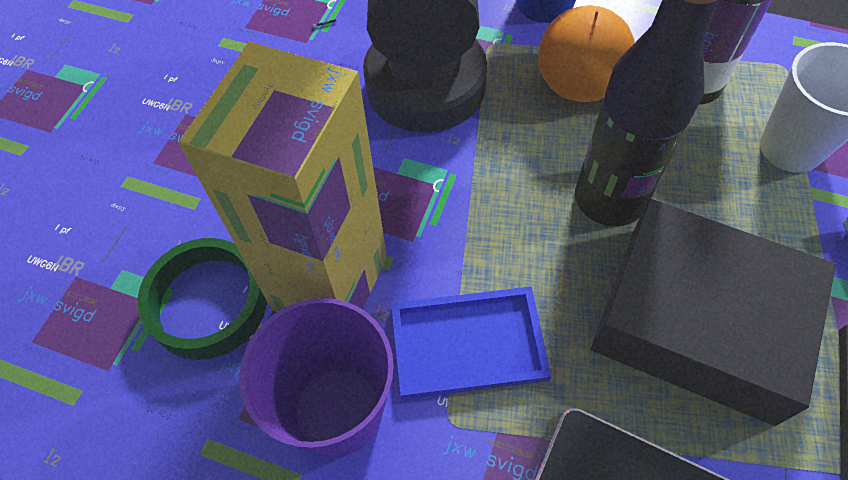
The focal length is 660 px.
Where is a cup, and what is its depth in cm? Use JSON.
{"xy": [805, 119], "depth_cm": 50.6}
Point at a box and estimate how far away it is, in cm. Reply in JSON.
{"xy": [718, 313], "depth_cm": 44.8}
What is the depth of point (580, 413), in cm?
45.8
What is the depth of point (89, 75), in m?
0.637
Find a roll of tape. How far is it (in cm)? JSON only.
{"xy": [175, 268], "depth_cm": 52.0}
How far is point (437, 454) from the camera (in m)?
0.455
